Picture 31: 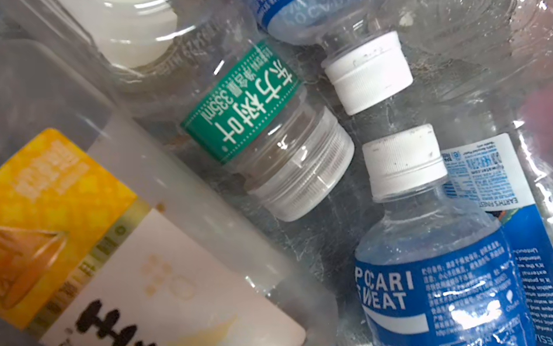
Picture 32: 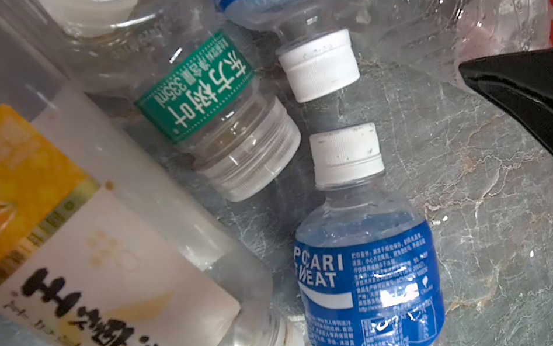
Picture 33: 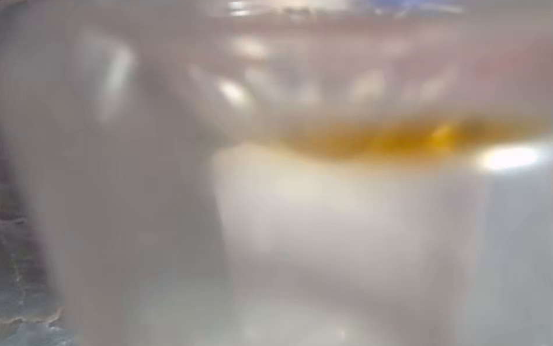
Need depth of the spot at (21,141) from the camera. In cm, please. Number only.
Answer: 18.1
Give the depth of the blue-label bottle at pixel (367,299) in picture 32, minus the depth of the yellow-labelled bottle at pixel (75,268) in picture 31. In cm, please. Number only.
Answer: 4.9
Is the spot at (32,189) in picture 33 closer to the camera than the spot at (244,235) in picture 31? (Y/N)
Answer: N
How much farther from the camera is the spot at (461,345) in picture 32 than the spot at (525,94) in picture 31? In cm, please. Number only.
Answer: 10.7
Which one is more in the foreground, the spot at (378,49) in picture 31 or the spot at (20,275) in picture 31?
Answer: spot at (20,275) in picture 31
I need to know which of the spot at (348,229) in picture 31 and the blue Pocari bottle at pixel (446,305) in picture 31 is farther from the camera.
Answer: spot at (348,229) in picture 31
